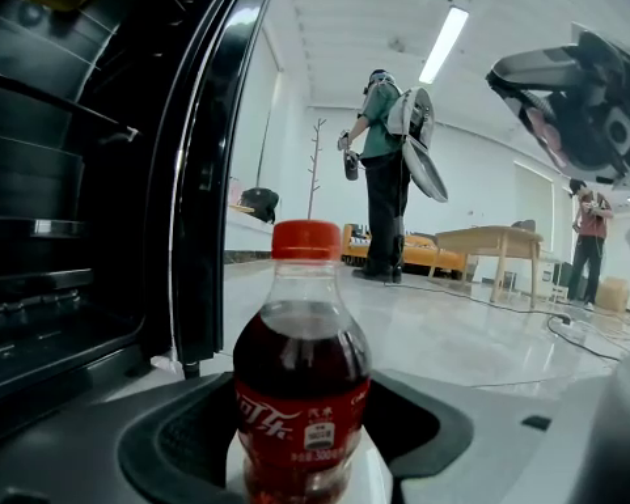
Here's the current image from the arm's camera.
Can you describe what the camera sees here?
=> A bottle of dark soft drink stands close to the camera, with a black open structure to the left. Behind it is a bright white room with a shiny floor, a wooden table and cables on the ground. Two people are standing in the background, and one of them has large pale rounded shapes at their back.
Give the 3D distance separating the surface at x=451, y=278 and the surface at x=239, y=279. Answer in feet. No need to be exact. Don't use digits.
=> Ten feet
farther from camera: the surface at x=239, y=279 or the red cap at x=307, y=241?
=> The surface at x=239, y=279
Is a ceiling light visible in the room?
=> Yes, a long, bright light is on the ceiling.
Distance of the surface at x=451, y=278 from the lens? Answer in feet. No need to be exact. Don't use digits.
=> Nine feet
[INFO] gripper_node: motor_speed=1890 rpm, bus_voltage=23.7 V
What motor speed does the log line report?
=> The log line reports a motor speed of 1890 rpm.
